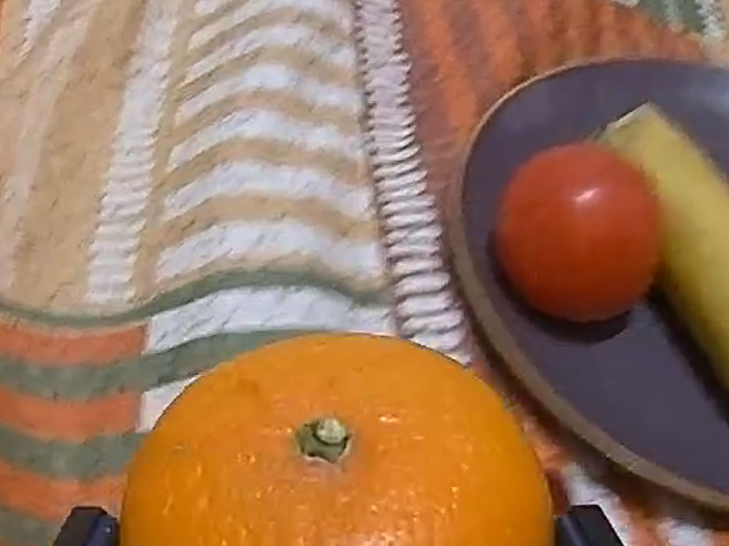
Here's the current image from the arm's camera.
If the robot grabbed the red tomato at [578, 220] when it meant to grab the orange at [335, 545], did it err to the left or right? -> Right.
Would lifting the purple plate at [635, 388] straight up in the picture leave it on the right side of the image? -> Yes.
